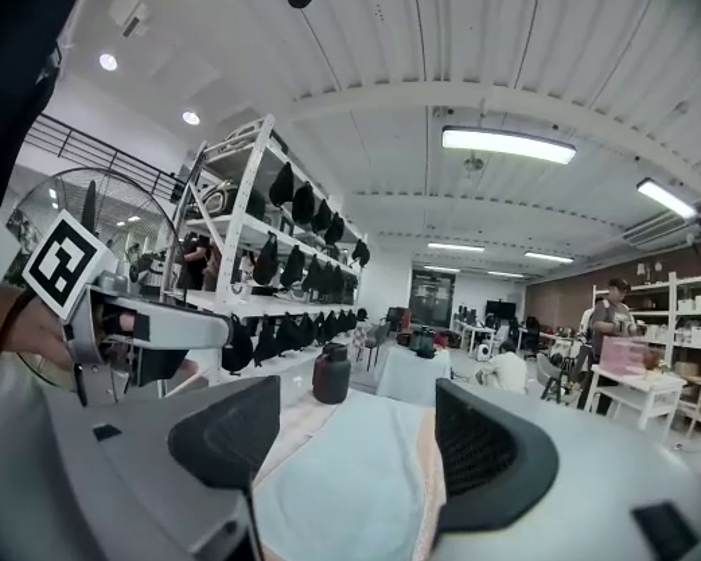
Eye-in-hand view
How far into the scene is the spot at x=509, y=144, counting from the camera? Its depth is about 1.20 m.
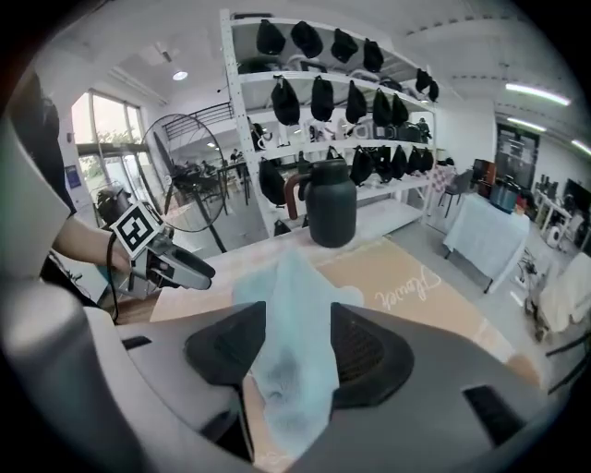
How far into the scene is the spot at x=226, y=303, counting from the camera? Its depth is about 0.27 m.
